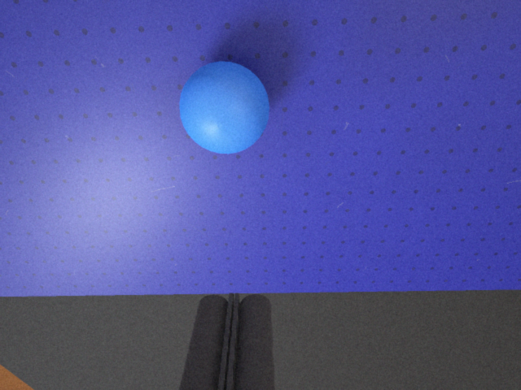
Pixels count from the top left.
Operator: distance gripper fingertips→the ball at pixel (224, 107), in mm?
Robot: Around 79 millimeters, I'd say.
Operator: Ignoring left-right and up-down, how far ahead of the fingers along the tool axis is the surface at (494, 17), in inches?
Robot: Approximately 3.3 inches.
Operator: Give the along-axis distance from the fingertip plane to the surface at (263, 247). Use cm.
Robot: 10.6 centimeters along the approach axis.
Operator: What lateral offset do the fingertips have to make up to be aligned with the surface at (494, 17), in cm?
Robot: Just about 12.0 centimeters to the right.
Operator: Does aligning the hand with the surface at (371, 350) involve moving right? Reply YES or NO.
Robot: YES
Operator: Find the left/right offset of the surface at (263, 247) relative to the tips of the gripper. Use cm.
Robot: Something like 1.2 centimeters to the right.
